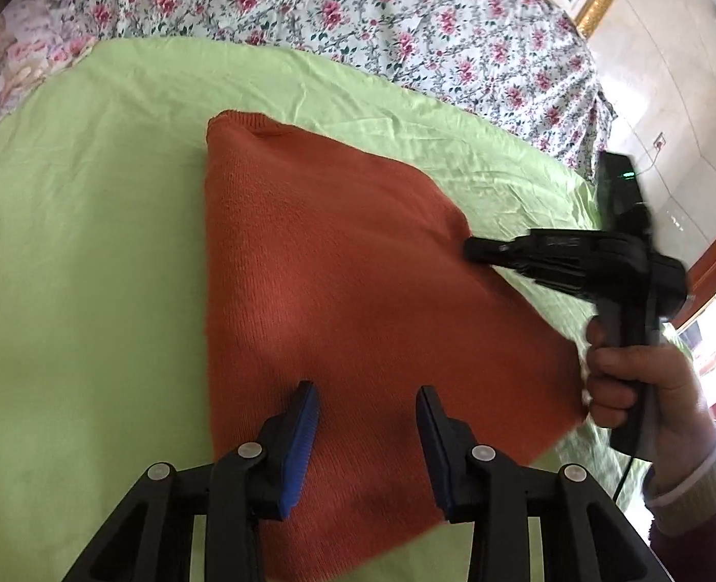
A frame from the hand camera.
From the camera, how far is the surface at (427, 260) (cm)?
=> 20.5cm
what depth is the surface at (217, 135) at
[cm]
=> 19.9cm
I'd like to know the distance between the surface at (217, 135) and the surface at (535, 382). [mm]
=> 283mm
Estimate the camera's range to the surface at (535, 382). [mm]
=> 175mm
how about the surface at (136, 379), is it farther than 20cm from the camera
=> no
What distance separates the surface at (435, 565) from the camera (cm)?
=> 11.2cm
